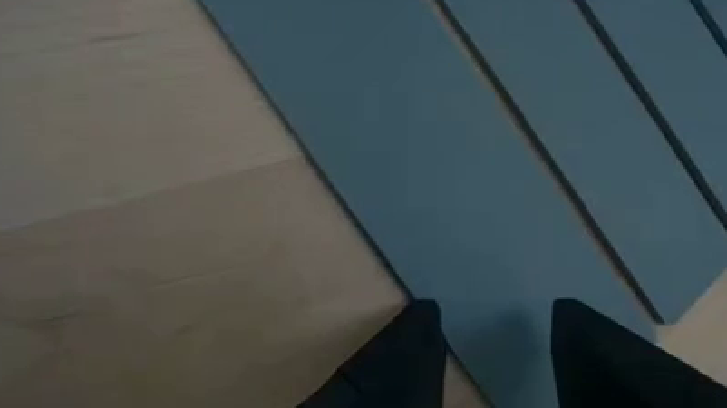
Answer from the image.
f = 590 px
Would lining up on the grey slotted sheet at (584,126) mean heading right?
yes
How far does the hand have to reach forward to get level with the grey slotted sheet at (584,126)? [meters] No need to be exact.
0.03 m
